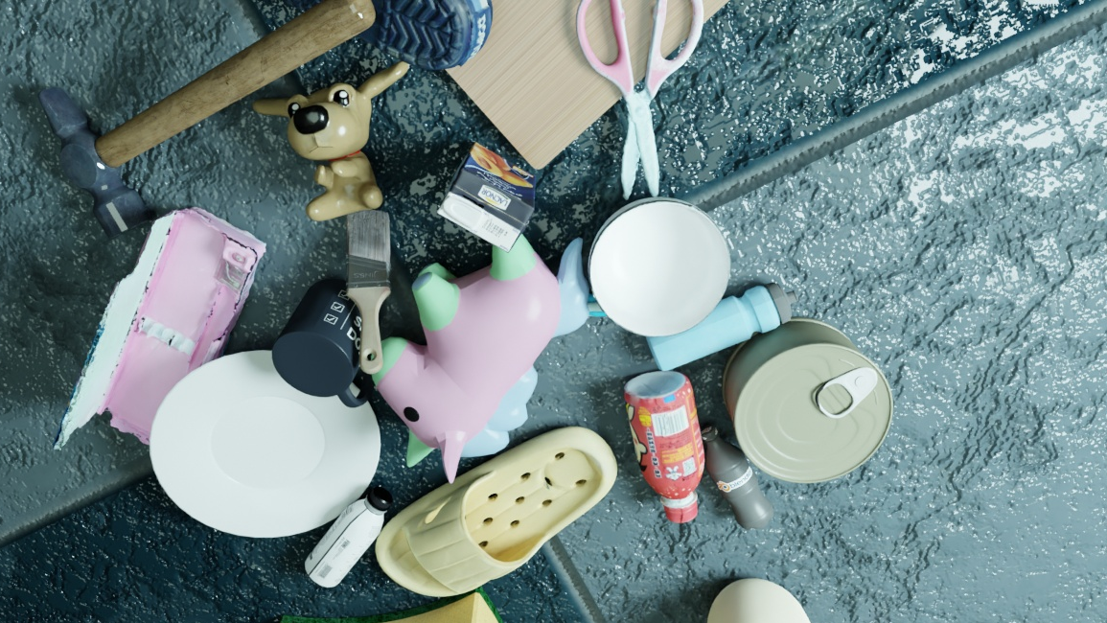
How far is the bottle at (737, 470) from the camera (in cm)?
81.3
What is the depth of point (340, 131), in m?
0.648
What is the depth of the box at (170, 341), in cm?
76.5
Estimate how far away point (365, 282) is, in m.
0.731
